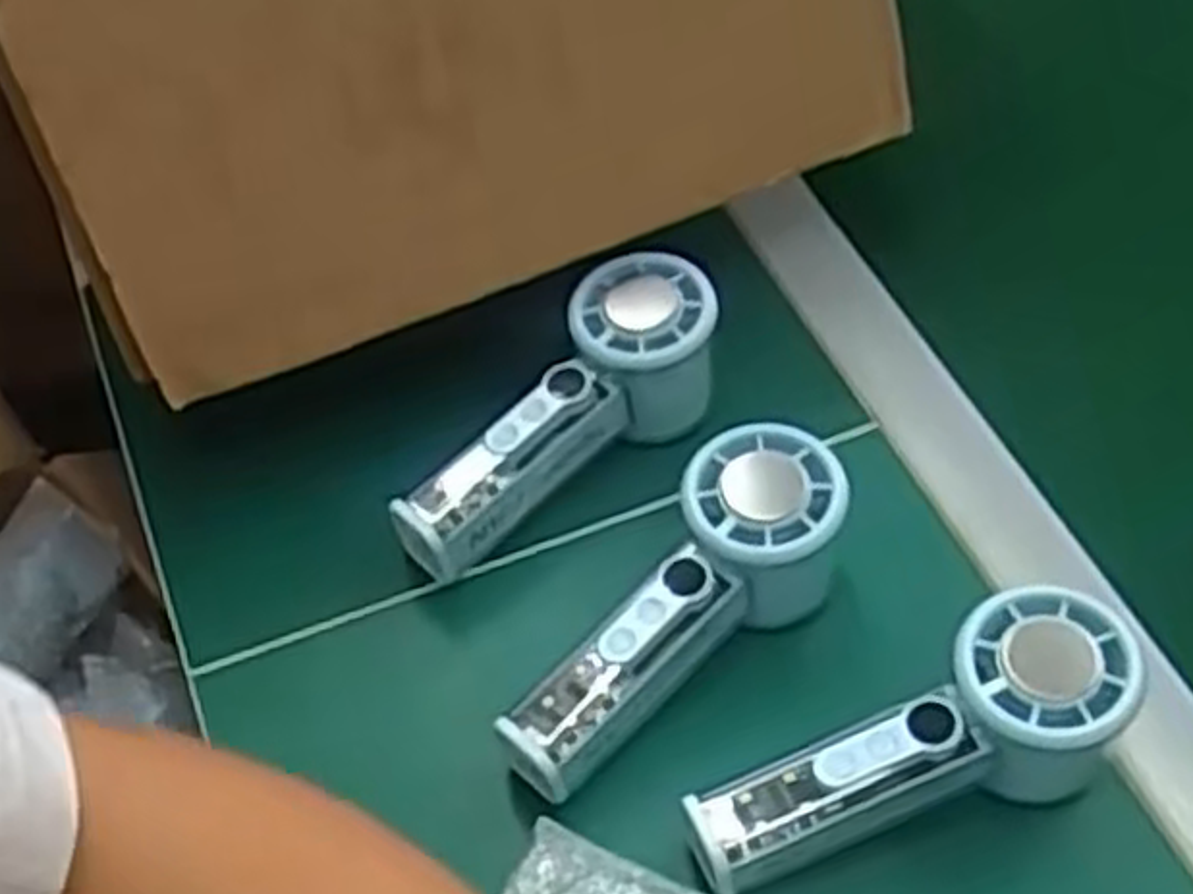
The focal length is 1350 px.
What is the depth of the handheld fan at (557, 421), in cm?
54.0
